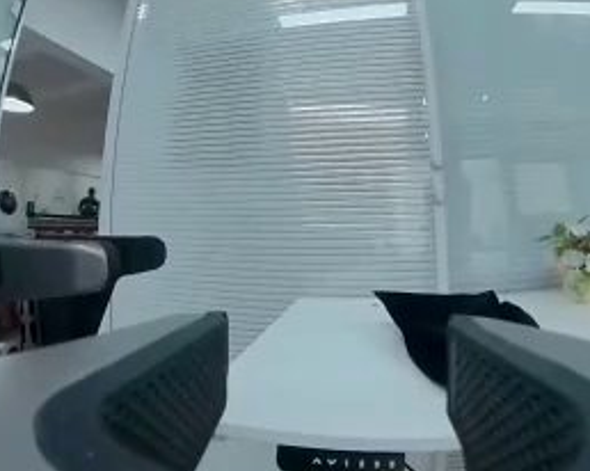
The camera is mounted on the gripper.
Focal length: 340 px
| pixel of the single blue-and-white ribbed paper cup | Single blue-and-white ribbed paper cup not found. |
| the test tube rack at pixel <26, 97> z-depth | Not found. |
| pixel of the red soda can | Not in frame. |
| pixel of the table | <316, 387> |
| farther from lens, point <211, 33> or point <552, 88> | Point <211, 33>. |
